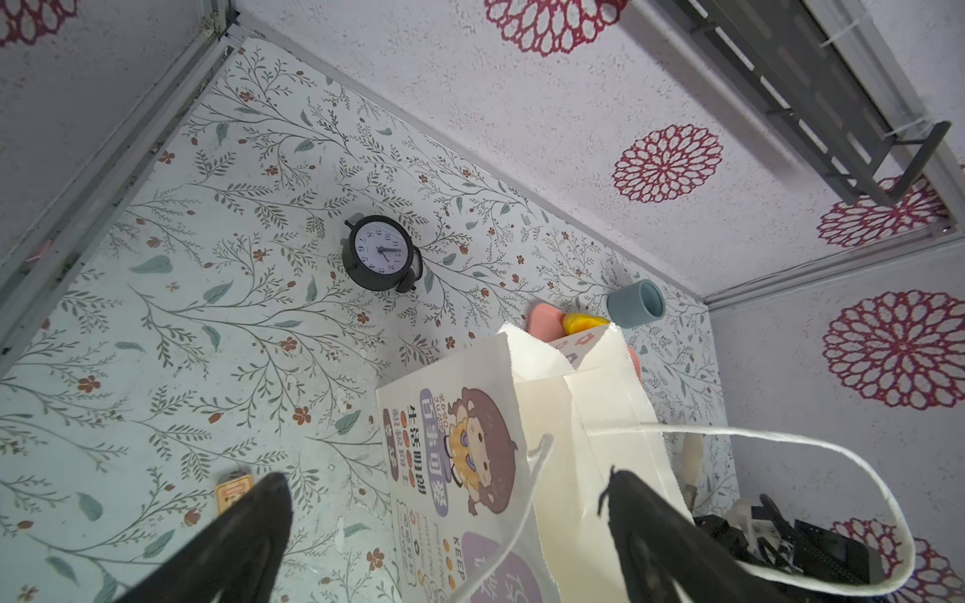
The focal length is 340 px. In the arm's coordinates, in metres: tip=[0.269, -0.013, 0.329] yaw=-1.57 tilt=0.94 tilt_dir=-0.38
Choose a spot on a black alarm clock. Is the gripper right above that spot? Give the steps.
Black alarm clock: at (381, 252)
Spot straight below the gripper: (314, 457)
Offset right in the image ≈ 0.046 m
Offset up in the image ≈ 0.228 m
Image right, in the arm's axes = (cos(yaw), sin(yaw)) = (cos(-1.57), sin(-1.57)) = (0.001, -1.000)
Image up, in the arm's axes = (-sin(yaw), cos(yaw)) = (1.000, 0.001)
Move = offset right × image right + offset up × image up = 0.046 × (0.001, -1.000) + 0.228 × (1.000, 0.001) = (0.228, -0.046) m
New position = tip + move = (0.269, -0.013) + (0.228, -0.046) = (0.497, -0.059) m
Length of the move = √(0.228² + (-0.046)²) = 0.233 m
Lined up (within 0.02 m)? 0.233 ≥ 0.02, so no
